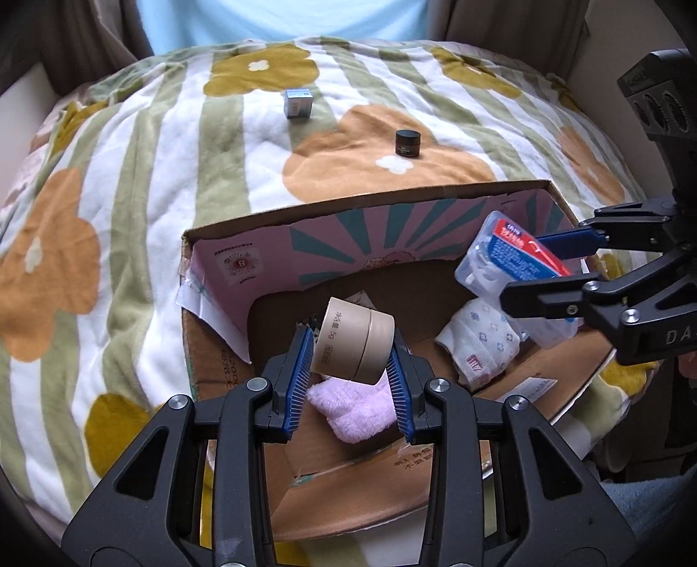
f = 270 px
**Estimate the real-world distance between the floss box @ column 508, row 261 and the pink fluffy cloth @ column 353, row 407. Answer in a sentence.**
I'd say 130 millimeters.

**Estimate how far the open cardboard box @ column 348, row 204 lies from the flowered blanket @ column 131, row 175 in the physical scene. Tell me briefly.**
approx 324 millimeters

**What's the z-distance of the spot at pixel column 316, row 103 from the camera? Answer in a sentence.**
The spot at pixel column 316, row 103 sits about 379 millimeters away.

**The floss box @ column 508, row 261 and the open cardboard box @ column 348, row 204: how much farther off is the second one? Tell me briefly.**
By about 40 millimeters.

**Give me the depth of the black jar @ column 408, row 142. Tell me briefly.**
Estimated at 327 millimeters.

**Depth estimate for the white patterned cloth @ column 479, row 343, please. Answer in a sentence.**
That's 193 millimeters.

